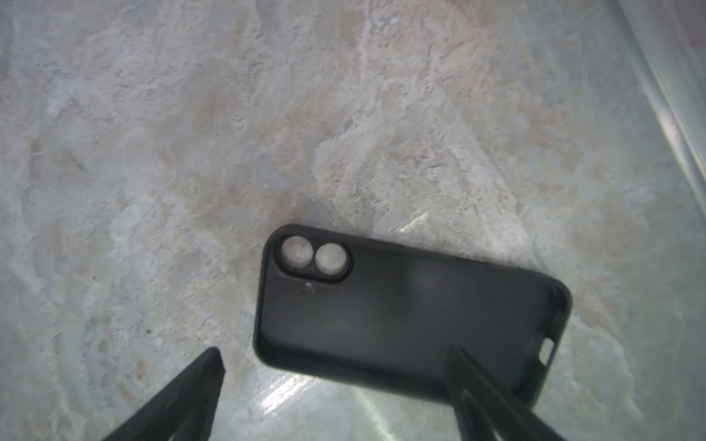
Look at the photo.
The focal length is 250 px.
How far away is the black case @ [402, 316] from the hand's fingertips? 4.9 cm
